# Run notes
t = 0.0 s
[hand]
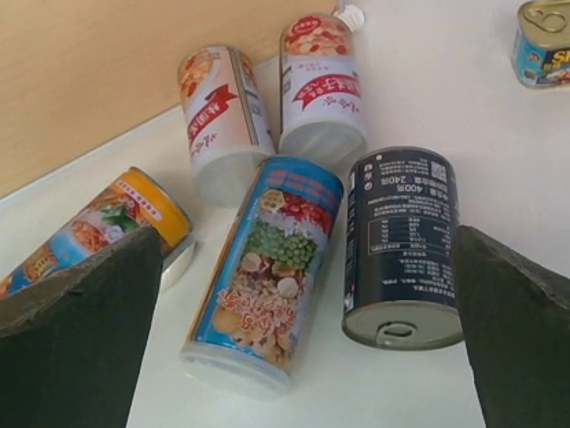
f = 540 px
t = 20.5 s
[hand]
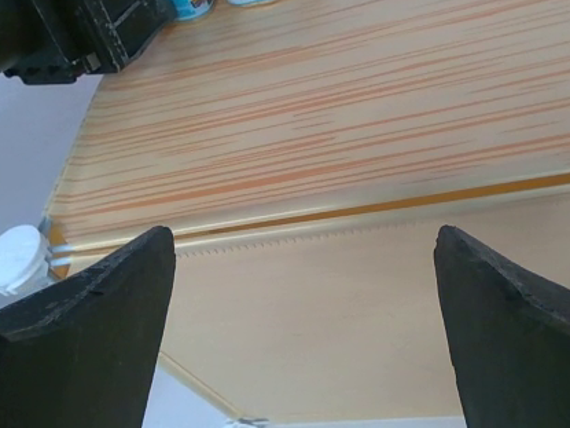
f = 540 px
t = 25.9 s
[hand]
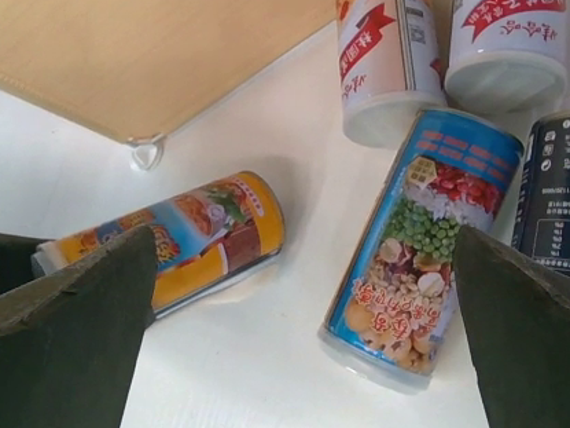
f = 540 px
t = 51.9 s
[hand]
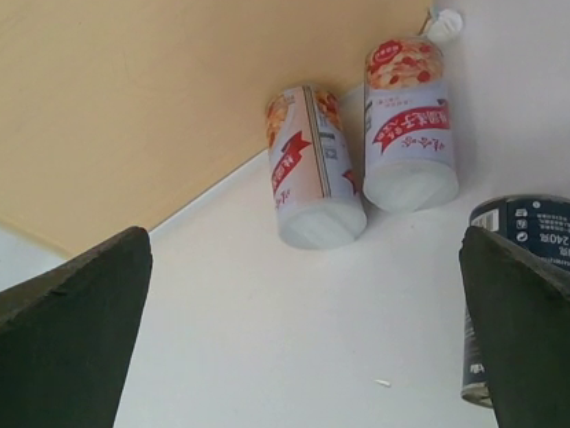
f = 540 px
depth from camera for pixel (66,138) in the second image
Around 71.5 centimeters
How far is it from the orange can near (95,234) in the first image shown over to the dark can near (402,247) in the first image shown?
Around 19.6 centimeters
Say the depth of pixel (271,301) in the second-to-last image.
Around 38.5 centimeters
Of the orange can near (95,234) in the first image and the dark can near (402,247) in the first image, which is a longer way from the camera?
The orange can
